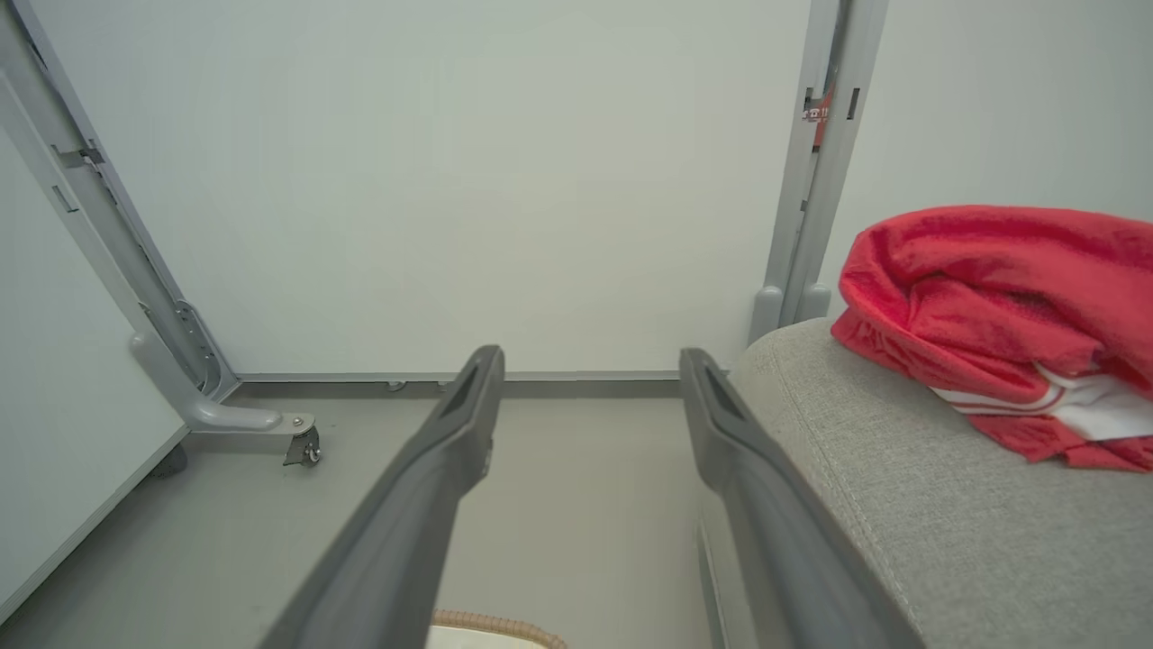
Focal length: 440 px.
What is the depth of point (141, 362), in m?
0.582
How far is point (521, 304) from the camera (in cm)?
65.5
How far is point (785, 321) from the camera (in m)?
0.627
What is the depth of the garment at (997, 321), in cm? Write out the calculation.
Actual size ≈ 13.4 cm
Opposite edges: (989, 436), (1006, 207)
Apparent size = sqrt((1006 - 989)^2 + (436 - 207)^2) = 230 px
Depth = focal length * actual size / apparent size = 440 * 13.4 / 230 = 25.6 cm
